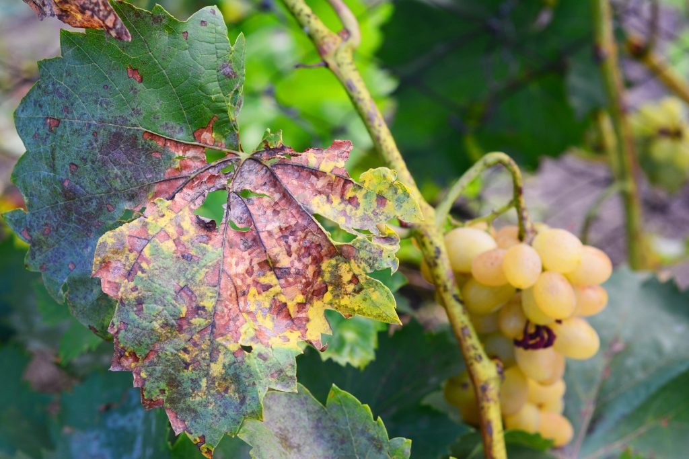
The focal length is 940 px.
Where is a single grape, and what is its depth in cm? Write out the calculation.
Location: (466, 246)
Edges: (450, 258), (486, 232)
Span in pixels = sqrt((486 - 450)^2 + (258 - 232)^2) = 44 px
Actual span ≈ 2.3 cm
Distance from the camera = focal length * actual span / span in pixels = 940 * 2.3 / 44 = 49.1 cm
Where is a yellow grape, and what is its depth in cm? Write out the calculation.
Location: (463, 397)
Edges: (453, 376), (476, 425)
Span in pixels = sqrt((476 - 453)^2 + (425 - 376)^2) = 54 px
Actual span ≈ 2.9 cm
Distance from the camera = focal length * actual span / span in pixels = 940 * 2.9 / 54 = 50.5 cm
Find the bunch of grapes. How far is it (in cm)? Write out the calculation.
Location: (527, 318)
Edges: (515, 227), (529, 431)
Span in pixels = sqrt((529 - 515)^2 + (431 - 227)^2) = 204 px
Actual span ≈ 10.5 cm
Distance from the camera = focal length * actual span / span in pixels = 940 * 10.5 / 204 = 48.4 cm
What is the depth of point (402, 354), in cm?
53.1
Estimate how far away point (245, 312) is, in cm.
41.1
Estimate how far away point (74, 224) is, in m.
0.421
